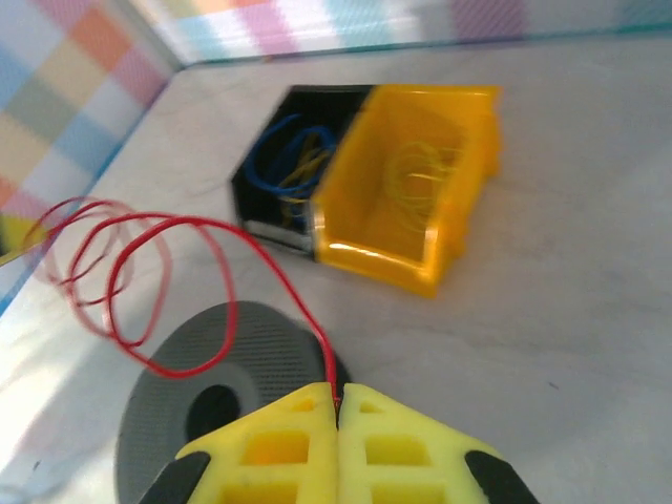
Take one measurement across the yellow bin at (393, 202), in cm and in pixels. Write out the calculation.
Physical span ≈ 18.5 cm
Edge pixels: (365, 275), (445, 86)
Apparent span = √((445 - 365)² + (275 - 86)²) = 205 px
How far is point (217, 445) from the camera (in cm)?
6.6
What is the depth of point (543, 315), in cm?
31.6
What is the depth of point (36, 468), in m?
0.473
